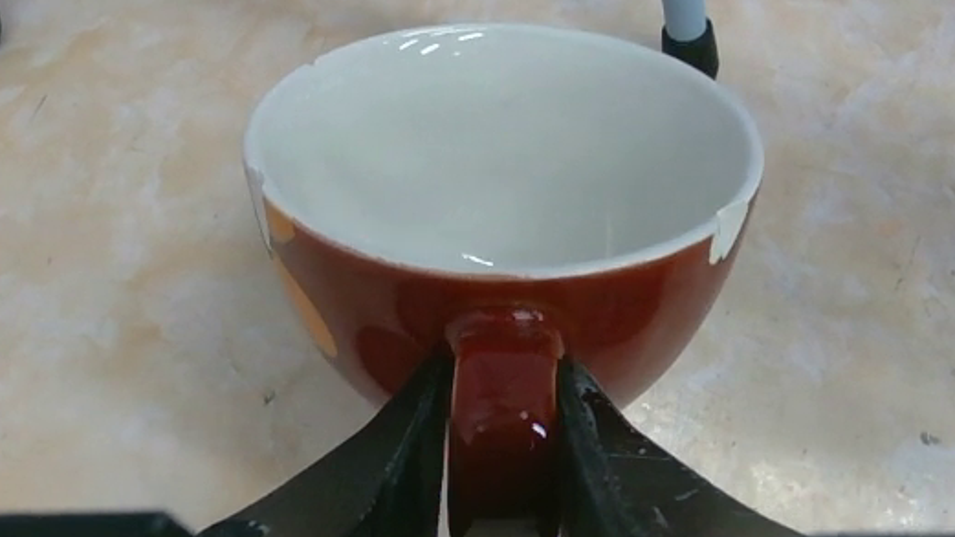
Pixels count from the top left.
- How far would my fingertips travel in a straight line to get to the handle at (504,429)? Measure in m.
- 0.036 metres
